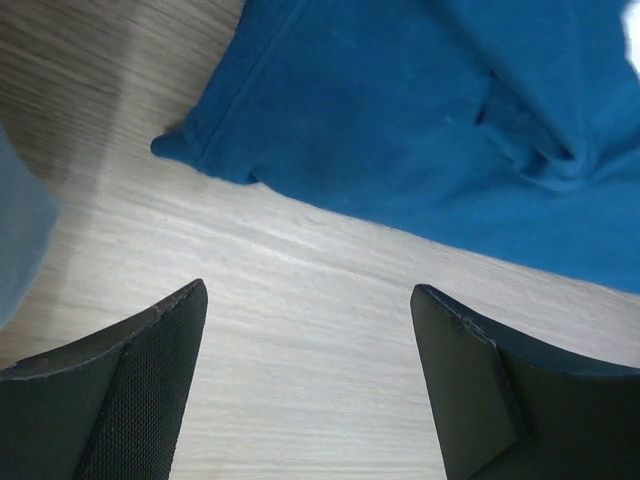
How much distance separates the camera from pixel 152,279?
Approximately 0.197 m
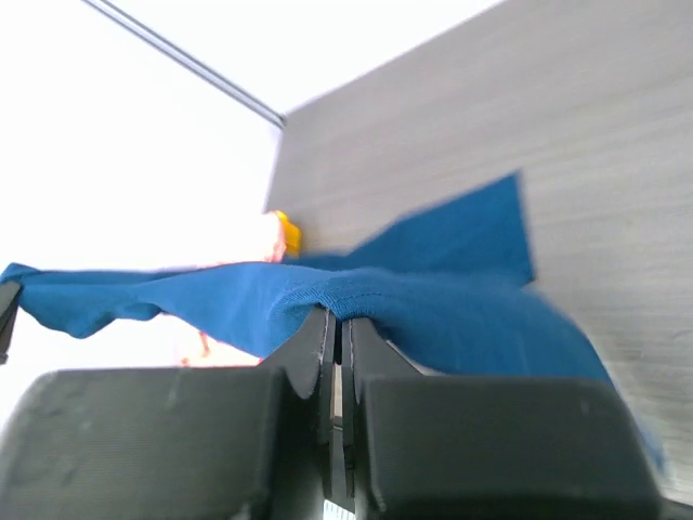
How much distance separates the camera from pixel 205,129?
Approximately 1.006 m
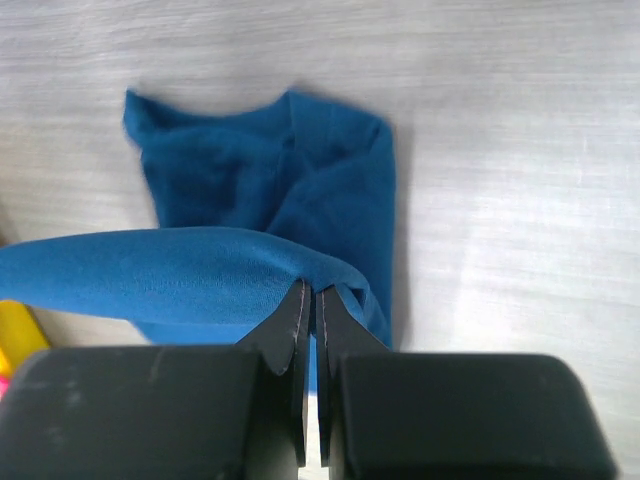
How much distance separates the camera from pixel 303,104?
Approximately 0.233 m
